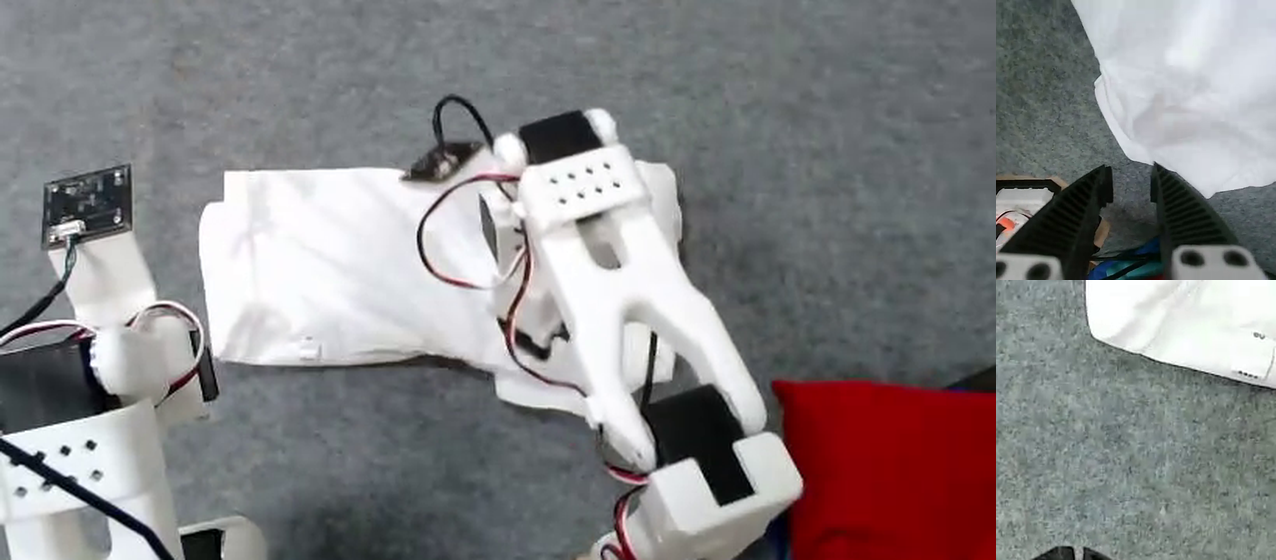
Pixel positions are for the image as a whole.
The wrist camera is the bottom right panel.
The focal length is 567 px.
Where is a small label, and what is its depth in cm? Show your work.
Location: (1251, 366)
Opposite edges: (1252, 333), (1252, 380)
Size in the image = 380 − 333 = 47 px
Physical size ≈ 1.8 cm
Depth = focal length × physical size / size in the image = 567 × 1.8 / 47 = 21.7 cm
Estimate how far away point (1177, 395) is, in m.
0.225
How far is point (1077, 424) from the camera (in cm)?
22.6
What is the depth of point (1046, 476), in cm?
23.0
